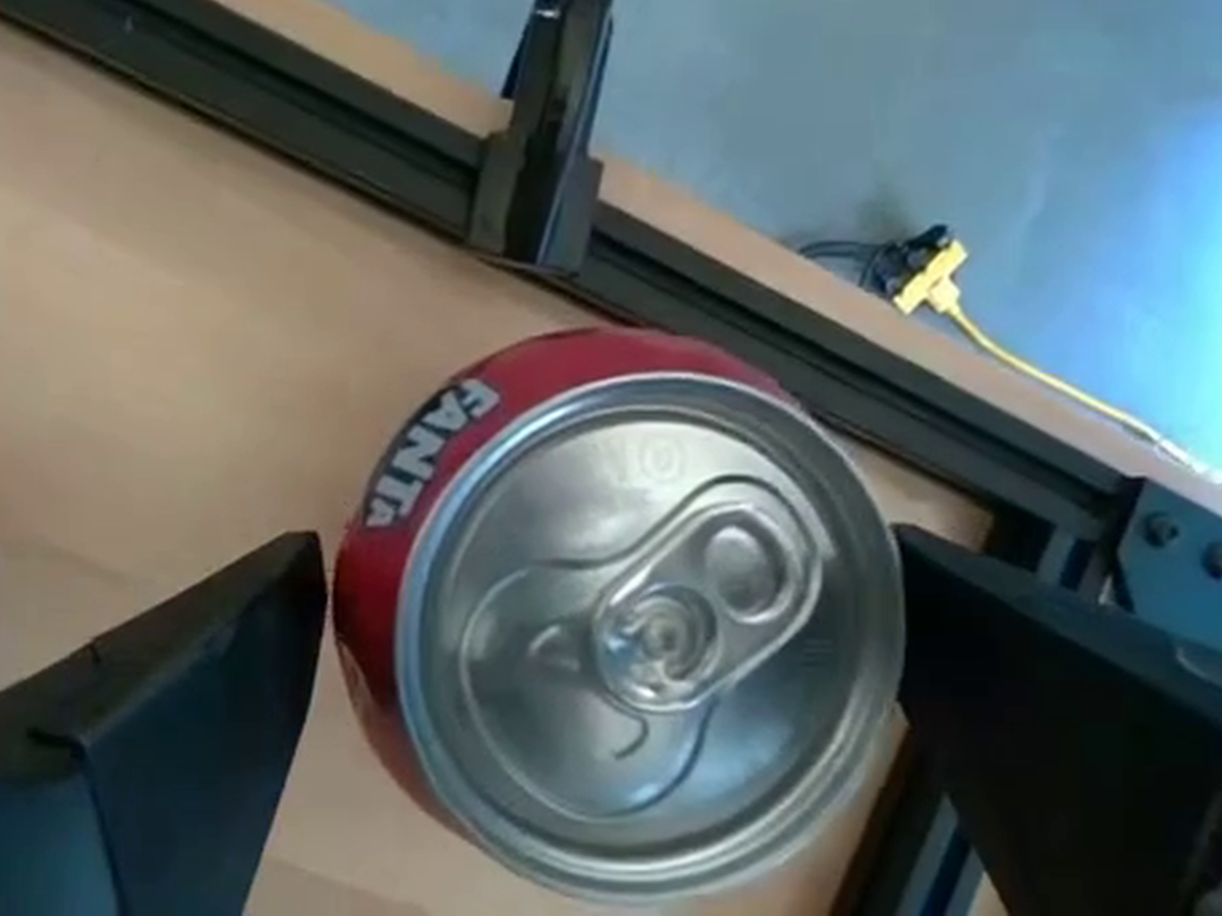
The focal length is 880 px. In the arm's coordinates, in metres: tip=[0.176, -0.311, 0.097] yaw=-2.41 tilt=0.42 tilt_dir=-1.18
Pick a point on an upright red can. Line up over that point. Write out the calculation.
Upright red can: at (602, 608)
Going straight down, the gripper lands at: (601, 580)
Gap right in the image ~ -0.005 m
Gap up in the image ~ 0.000 m
Image right, in the arm's axes = (cos(yaw), sin(yaw)) = (cos(-2.41), sin(-2.41)) = (-0.744, -0.668)
Image up, in the arm's axes = (-sin(yaw), cos(yaw)) = (0.668, -0.744)
Move = gap right * image right + gap up * image up = -0.005 * (-0.744, -0.668) + 0.000 * (0.668, -0.744) = (0.004, 0.003) m
Target = tip + move = (0.176, -0.311) + (0.004, 0.003) = (0.180, -0.308) m
Length of the move = sqrt(0.004**2 + 0.003**2) = 0.005 m
Lined up before the move (within 0.02 m)? 0.005 < 0.02, so yes
